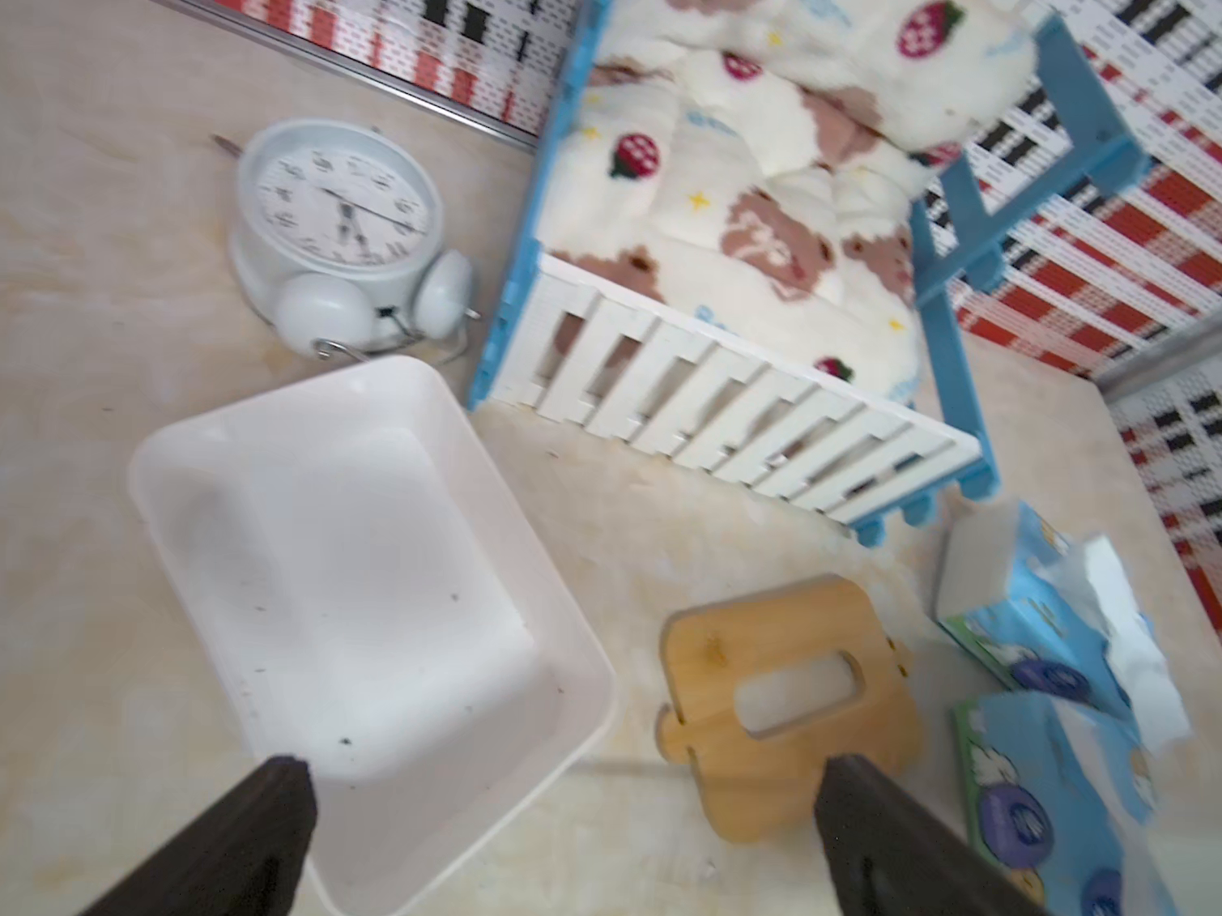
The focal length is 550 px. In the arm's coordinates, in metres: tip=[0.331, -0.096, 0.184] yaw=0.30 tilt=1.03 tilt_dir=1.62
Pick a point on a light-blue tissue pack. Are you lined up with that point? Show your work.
Light-blue tissue pack: at (1056, 777)
Where the gripper would land if it went straight down: (412, 800)
Offset right in the picture ~ 0.356 m
Offset up in the picture ~ 0.008 m
Picture right, in the arm's axes = (cos(yaw), sin(yaw)) = (cos(0.30), sin(0.30)) = (0.955, 0.296)
Picture up, in the arm's axes = (-sin(yaw), cos(yaw)) = (-0.296, 0.955)
Move = offset right * picture right + offset up * picture up = 0.356 * (0.955, 0.296) + 0.008 * (-0.296, 0.955) = (0.338, 0.113) m
Target = tip + move = (0.331, -0.096) + (0.338, 0.113) = (0.669, 0.017) m
Distance to move = sqrt(0.338**2 + 0.113**2) = 0.356 m
Lined up (within 0.02 m)? 0.356 >= 0.02, so no
